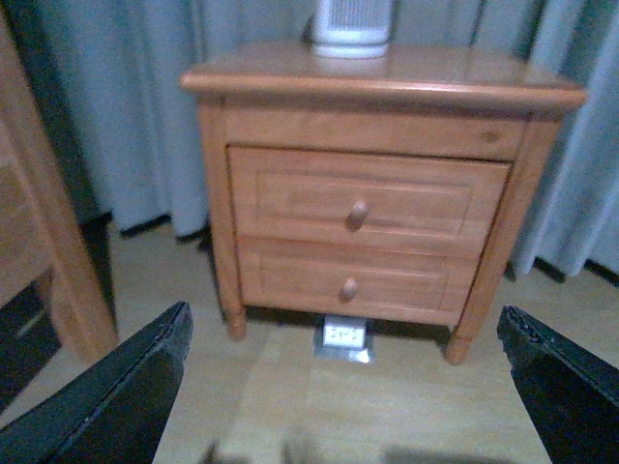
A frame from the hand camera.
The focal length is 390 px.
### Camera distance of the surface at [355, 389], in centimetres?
About 66.9 centimetres.

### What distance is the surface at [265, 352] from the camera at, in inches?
I'd say 29.0 inches.

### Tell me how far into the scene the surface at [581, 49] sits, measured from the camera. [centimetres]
About 66.8 centimetres.

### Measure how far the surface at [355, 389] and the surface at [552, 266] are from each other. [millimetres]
About 592 millimetres apart.

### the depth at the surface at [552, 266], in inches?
Roughly 36.0 inches from the viewpoint.

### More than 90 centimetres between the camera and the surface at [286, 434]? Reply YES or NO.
NO

